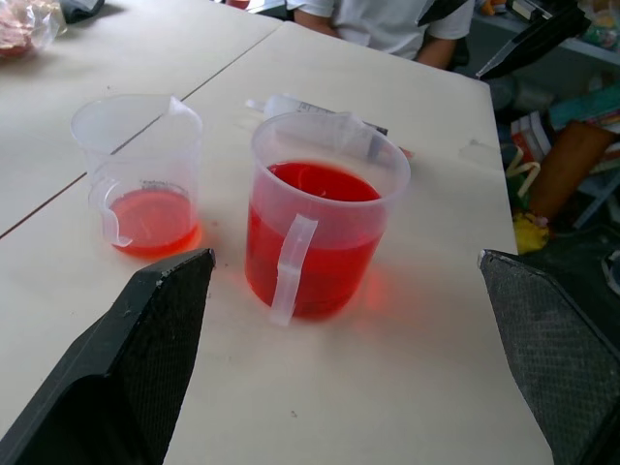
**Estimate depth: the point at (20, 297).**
The depth is 22.4 centimetres.

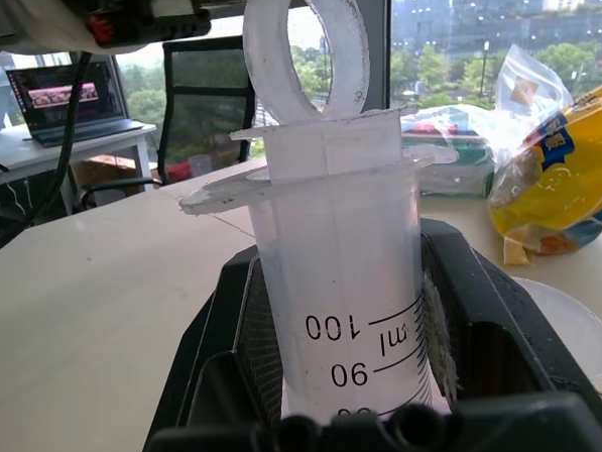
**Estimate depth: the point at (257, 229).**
The depth is 7.8 centimetres.

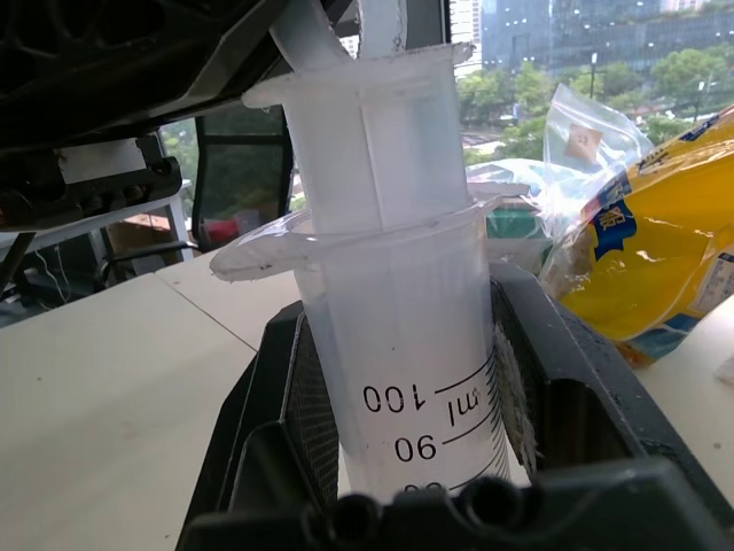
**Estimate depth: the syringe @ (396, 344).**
The depth is 7.4 centimetres.

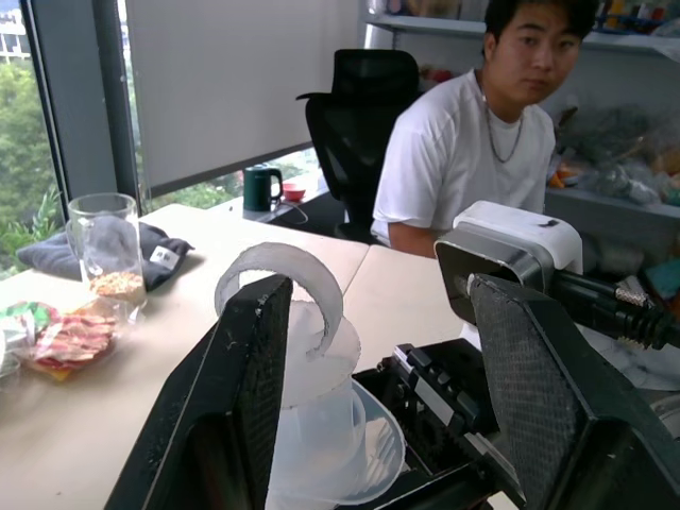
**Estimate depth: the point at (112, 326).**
The depth is 39.6 centimetres.

